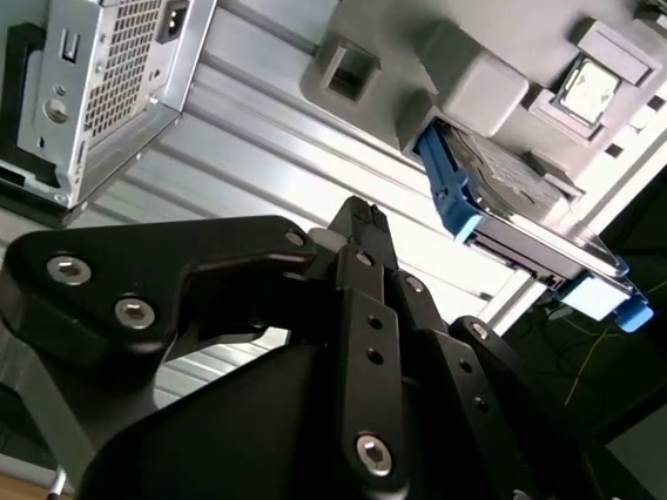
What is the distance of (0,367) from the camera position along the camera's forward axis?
0.08 meters

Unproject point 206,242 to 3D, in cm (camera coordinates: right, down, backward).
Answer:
(-2.6, -0.2, -9.6)

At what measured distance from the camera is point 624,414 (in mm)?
1675

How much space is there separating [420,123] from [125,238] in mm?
251

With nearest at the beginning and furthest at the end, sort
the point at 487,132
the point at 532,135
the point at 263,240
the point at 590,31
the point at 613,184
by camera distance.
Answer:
the point at 263,240 < the point at 487,132 < the point at 590,31 < the point at 532,135 < the point at 613,184

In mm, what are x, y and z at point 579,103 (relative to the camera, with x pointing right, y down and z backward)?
(167, -99, -318)

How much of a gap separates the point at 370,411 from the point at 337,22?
0.30 meters

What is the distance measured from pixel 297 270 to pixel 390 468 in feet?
0.18

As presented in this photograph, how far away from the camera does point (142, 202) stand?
0.40 m

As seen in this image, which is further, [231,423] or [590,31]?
[590,31]

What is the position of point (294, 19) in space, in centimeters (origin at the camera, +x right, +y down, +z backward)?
(-2.7, -15.6, -31.6)

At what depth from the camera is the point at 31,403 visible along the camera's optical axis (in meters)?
0.07

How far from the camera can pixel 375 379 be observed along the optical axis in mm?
79

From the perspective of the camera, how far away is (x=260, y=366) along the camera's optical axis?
0.263 ft

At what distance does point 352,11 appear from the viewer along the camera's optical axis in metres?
0.31

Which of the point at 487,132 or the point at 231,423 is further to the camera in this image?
the point at 487,132

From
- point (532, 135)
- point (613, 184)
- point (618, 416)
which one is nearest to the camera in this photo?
point (532, 135)

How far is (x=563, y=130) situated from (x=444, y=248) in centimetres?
13.1

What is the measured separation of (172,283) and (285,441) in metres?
0.03

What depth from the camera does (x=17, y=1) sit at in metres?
0.17

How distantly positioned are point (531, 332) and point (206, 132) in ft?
4.61

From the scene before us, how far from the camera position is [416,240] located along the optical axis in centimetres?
40.3

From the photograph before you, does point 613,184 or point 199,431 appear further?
point 613,184
